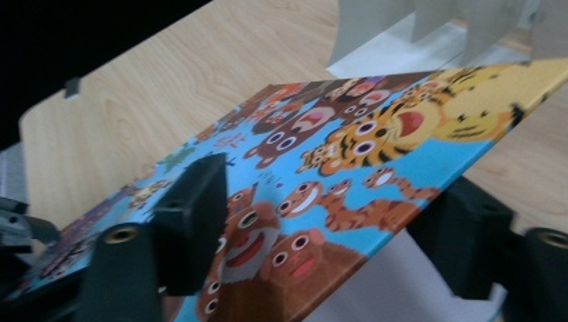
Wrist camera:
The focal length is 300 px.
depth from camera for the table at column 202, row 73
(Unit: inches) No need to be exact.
approximately 15 in
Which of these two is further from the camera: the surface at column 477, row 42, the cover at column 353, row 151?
the surface at column 477, row 42
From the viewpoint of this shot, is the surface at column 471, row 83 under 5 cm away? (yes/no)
no
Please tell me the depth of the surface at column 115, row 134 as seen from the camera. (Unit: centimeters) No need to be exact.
approximately 36 cm
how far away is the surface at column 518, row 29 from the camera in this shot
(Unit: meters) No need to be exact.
approximately 0.29 m
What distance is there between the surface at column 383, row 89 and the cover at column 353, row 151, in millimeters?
approximately 64 mm
